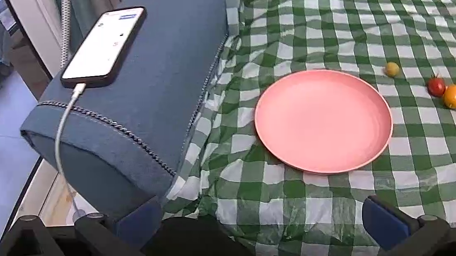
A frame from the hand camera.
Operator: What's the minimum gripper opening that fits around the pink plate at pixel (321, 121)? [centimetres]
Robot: 20.2cm or so.
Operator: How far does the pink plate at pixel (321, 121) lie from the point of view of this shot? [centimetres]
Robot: About 46.0cm from the camera.
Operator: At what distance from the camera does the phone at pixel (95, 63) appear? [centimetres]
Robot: The camera is 32.8cm from the phone at pixel (95, 63).
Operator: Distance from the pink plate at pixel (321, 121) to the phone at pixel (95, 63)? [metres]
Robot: I'd say 0.325m.
